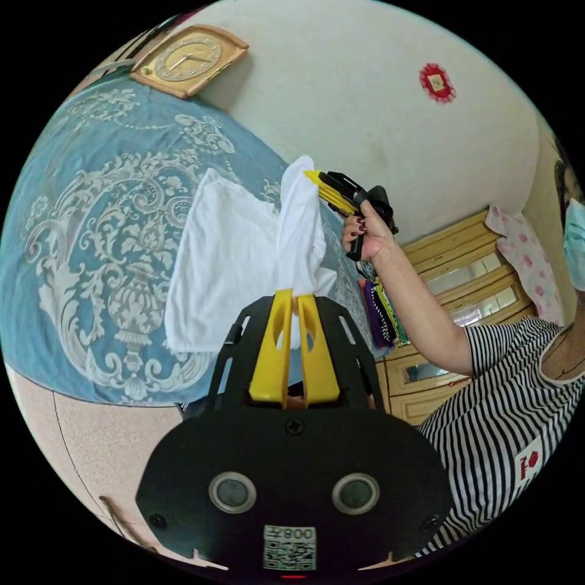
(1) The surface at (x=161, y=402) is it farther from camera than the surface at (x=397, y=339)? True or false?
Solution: False.
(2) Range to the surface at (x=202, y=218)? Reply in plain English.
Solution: I'd estimate 0.27 m.
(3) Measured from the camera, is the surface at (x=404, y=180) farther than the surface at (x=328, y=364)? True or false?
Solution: True.
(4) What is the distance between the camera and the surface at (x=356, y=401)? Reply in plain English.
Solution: Around 0.06 m.
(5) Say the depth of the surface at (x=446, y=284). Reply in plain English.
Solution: I'd estimate 1.33 m.
